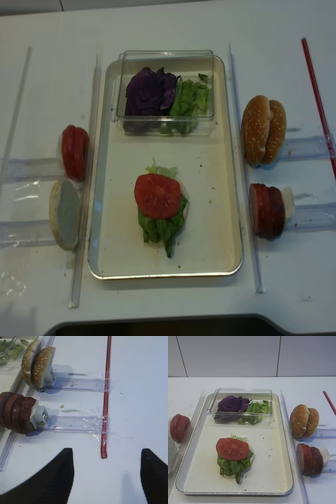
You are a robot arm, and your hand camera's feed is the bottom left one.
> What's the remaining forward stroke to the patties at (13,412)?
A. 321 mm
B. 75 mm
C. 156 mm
C.
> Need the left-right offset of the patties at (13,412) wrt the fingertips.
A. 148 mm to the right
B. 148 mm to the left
B.
